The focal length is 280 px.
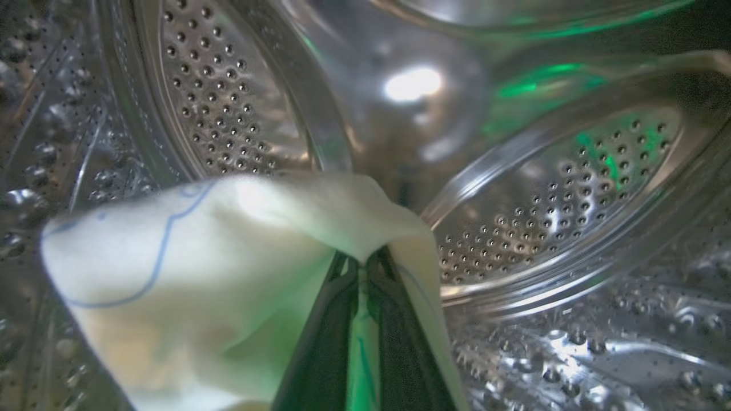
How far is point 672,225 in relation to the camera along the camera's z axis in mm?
198

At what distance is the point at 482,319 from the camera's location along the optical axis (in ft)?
0.902

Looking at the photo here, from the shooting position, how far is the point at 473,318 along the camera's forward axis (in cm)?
27.9
